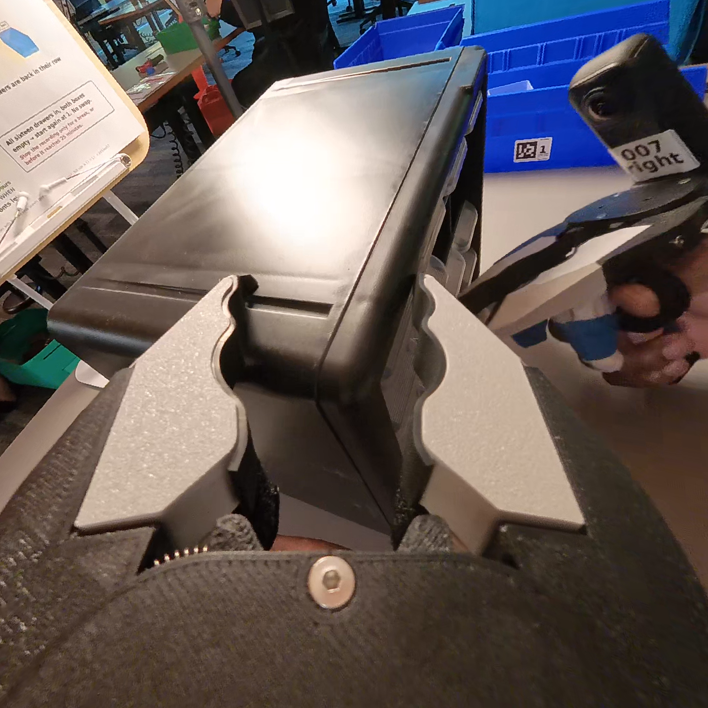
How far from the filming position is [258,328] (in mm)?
133

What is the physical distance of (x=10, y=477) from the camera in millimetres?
388

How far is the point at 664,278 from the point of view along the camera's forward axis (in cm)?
20.7

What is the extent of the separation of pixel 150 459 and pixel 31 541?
0.063ft

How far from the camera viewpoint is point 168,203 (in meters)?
0.20

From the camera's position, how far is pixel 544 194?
461 mm

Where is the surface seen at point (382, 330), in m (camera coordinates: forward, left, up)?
(0.130, -0.009, 0.009)

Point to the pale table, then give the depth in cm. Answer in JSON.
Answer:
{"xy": [667, 459], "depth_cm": 28.3}

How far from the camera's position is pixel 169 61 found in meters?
1.88

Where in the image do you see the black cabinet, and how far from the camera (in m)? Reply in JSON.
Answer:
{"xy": [294, 186], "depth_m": 0.183}

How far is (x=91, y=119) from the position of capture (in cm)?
38.4

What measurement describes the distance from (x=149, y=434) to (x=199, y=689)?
0.04 metres

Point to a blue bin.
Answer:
(561, 103)

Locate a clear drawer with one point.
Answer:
(508, 89)

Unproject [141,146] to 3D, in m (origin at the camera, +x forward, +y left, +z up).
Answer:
(0.437, 0.263, 0.258)

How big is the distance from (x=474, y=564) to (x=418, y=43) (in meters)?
1.15

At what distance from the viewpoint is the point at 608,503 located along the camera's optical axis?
6.9 cm
